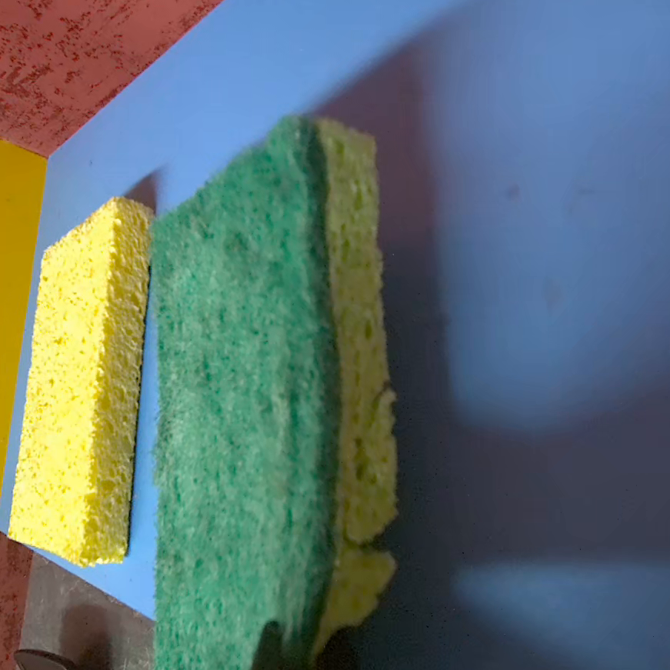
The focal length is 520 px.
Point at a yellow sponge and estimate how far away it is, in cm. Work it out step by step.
Pixel: (73, 475)
Edges: (66, 559), (93, 213)
Size in the image = √((93 - 66)² + (559 - 213)²) = 347 px
Physical size ≈ 12.0 cm
Depth = focal length × physical size / size in the image = 520 × 12.0 / 347 = 18.0 cm
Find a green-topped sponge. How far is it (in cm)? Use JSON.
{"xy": [268, 270], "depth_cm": 10.4}
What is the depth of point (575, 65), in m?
0.093
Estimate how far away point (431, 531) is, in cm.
10.0
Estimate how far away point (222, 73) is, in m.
0.180
